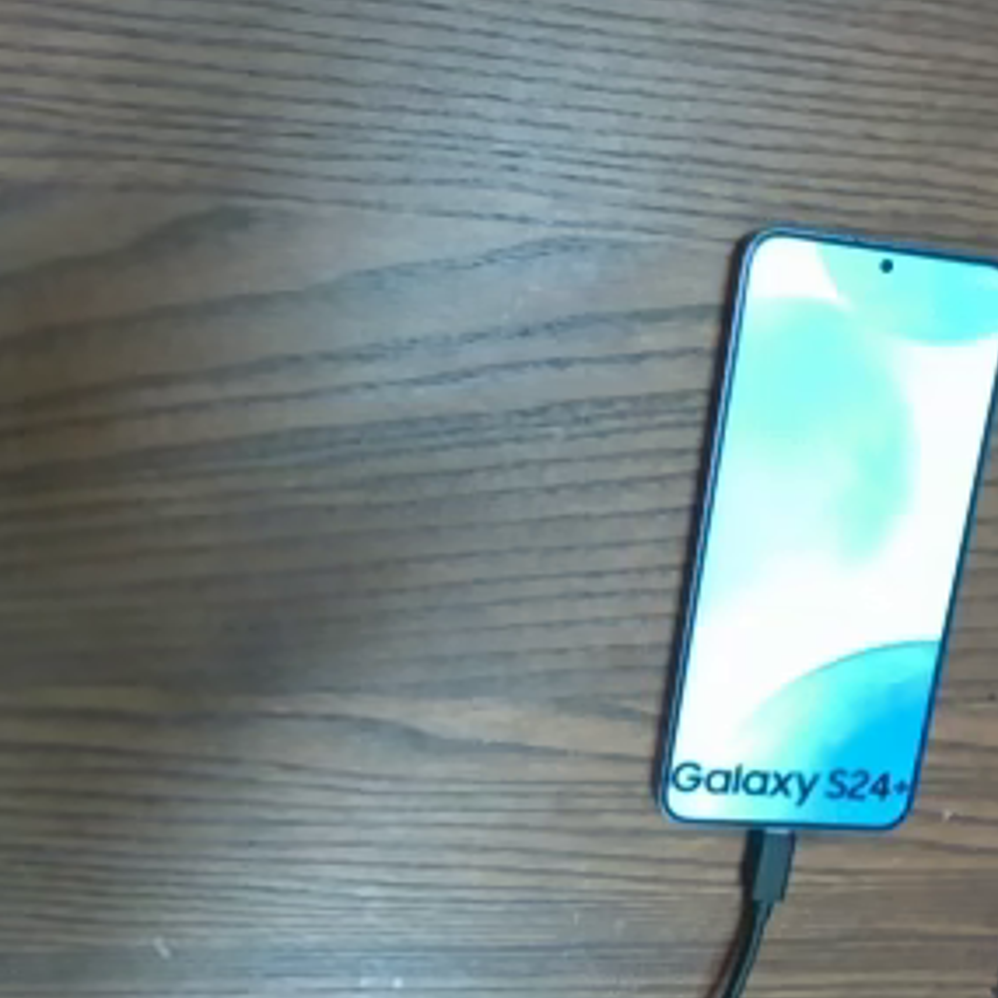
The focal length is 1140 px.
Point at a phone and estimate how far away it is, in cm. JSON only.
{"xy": [835, 530], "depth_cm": 30.0}
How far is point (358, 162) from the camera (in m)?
0.269
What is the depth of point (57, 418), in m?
0.271
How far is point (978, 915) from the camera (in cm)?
34.6
